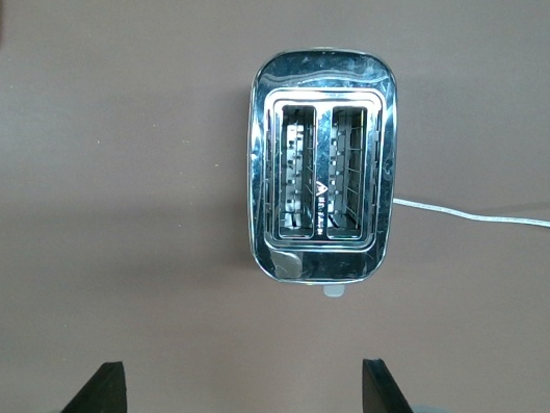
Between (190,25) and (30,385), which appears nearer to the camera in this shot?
(190,25)

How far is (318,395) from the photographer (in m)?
0.65

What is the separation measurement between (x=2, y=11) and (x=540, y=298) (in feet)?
2.98

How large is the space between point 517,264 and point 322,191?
0.39 m

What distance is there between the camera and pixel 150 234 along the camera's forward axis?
2.020 ft

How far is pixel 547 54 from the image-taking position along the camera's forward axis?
57.0 cm

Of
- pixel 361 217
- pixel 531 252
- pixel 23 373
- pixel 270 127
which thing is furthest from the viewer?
pixel 23 373

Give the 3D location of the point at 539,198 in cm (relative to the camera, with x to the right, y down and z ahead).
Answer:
(39.3, -1.2, 59.9)

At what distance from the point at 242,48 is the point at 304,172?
205 millimetres

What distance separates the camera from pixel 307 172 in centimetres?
50.6

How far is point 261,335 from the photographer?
0.64 m

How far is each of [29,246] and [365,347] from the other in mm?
556

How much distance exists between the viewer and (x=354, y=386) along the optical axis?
0.65 m

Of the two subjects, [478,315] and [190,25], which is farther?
[478,315]

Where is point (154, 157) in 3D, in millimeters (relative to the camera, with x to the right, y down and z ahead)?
(-179, -72, 599)

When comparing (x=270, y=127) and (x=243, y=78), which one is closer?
(x=270, y=127)

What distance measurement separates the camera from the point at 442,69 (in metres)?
0.57

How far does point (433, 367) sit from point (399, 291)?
0.470 ft

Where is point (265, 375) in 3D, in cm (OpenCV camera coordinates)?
(-1.5, 27.7, 65.0)

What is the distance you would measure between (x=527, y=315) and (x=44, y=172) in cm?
78.1

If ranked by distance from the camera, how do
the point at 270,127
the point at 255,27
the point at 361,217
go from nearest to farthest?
1. the point at 270,127
2. the point at 361,217
3. the point at 255,27

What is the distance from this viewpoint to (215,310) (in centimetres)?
63.4

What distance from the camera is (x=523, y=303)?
2.045 ft
